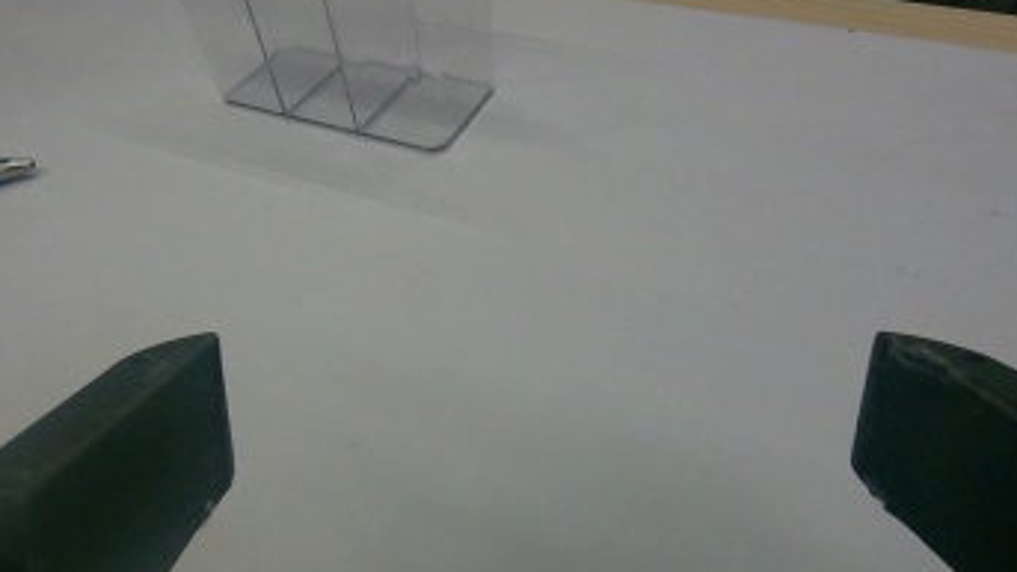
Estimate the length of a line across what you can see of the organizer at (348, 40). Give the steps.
Physical size ≈ 13.2 cm
Edges: (206, 54), (490, 54)
Size in the image = 490 - 206 = 284 px
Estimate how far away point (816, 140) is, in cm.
26.9
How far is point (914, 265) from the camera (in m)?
0.223
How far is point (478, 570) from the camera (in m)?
0.165
